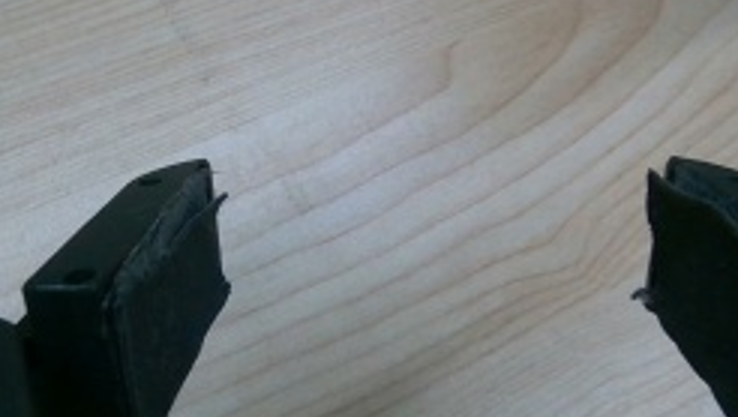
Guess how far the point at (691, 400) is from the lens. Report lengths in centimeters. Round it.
The distance from the camera to the point at (691, 400) is 16 cm.
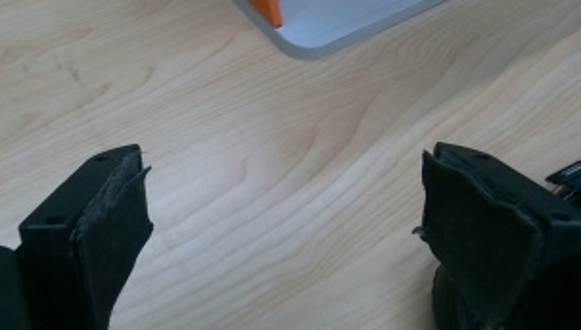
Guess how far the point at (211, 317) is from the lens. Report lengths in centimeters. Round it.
The distance from the camera to the point at (211, 317) is 20 cm.
